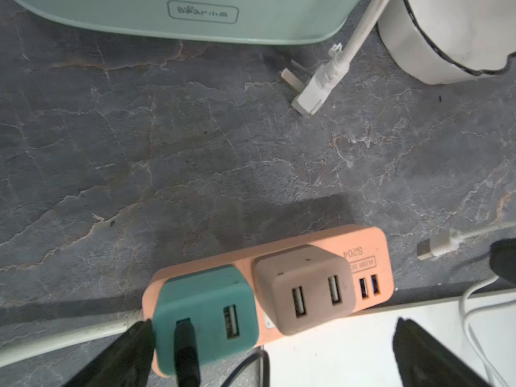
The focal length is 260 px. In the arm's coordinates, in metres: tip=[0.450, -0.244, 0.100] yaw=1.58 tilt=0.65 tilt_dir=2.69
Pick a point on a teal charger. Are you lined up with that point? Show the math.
Teal charger: at (209, 297)
Going straight down, the gripper lands at: (261, 317)
Error right in the picture ≈ -0.021 m
Error up in the picture ≈ 0.010 m
Picture right, in the arm's axes = (cos(yaw), sin(yaw)) = (cos(1.58), sin(1.58)) = (-0.009, 1.000)
Picture up, in the arm's axes = (-sin(yaw), cos(yaw)) = (-1.000, -0.009)
Move = error right · picture right + error up · picture up = -0.021 · (-0.009, 1.000) + 0.010 · (-1.000, -0.009) = (-0.010, -0.021) m
New position = tip + move = (0.450, -0.244) + (-0.010, -0.021) = (0.440, -0.265) m
Length of the move = √((-0.010)² + (-0.021)²) = 0.023 m
Lined up (within 0.02 m)? 0.023 ≥ 0.02, so no
